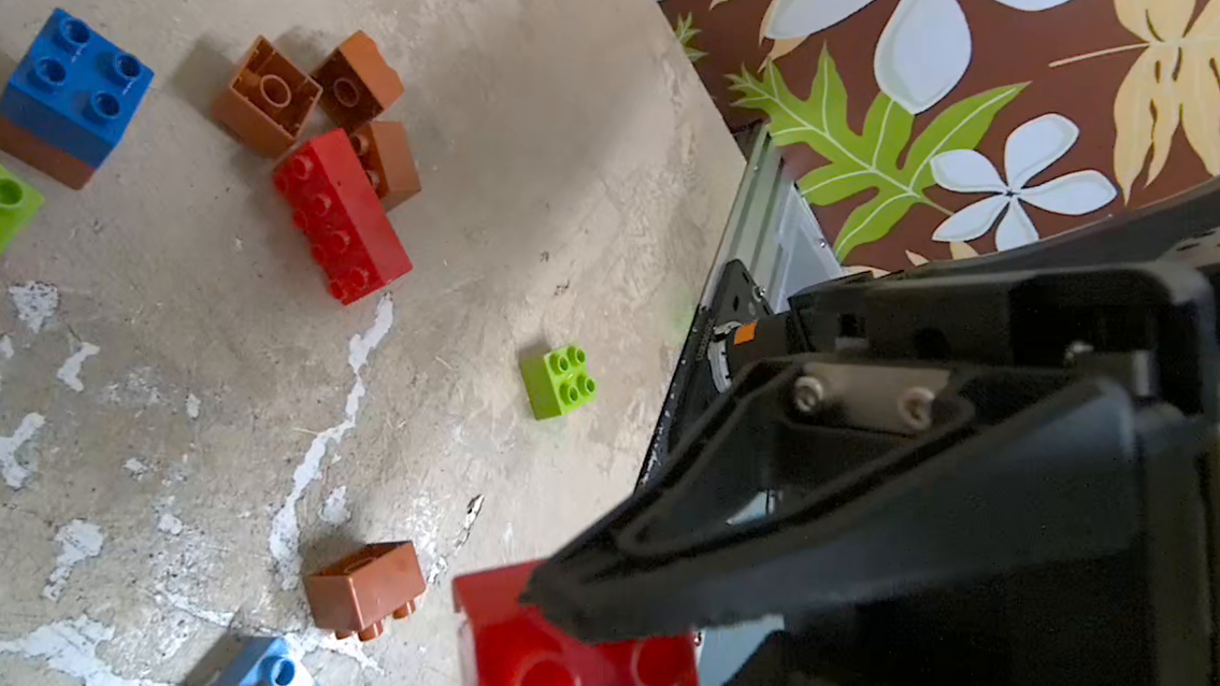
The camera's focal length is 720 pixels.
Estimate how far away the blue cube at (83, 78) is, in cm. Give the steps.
True size ≈ 3.6 cm
Opposite edges: (44, 142), (107, 41)
Size in the image = sqrt((107 - 44)^2 + (142 - 41)^2) = 119 px
Depth = focal length * true size / size in the image = 720 * 3.6 / 119 = 21.8 cm
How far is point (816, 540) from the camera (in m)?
0.091
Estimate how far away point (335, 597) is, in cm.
26.5
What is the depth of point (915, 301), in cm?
13.8
